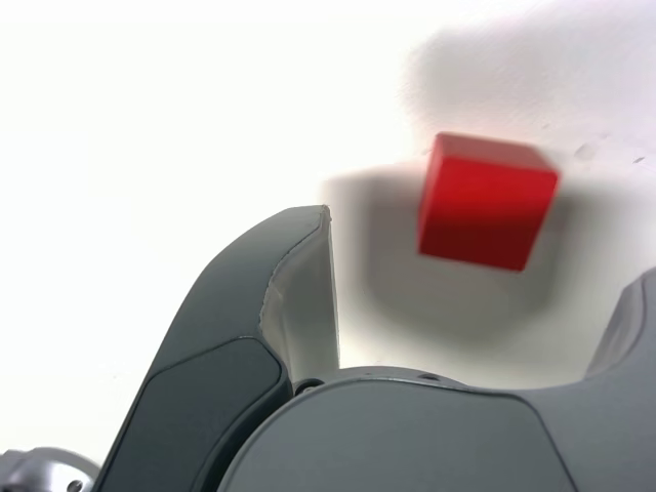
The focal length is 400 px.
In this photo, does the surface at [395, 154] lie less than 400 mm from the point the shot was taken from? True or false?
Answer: True
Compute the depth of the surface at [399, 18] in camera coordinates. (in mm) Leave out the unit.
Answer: 151
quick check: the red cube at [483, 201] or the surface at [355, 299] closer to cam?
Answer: red cube at [483, 201]
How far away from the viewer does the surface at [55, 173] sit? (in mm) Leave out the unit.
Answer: 216
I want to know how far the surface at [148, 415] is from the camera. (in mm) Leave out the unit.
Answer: 66
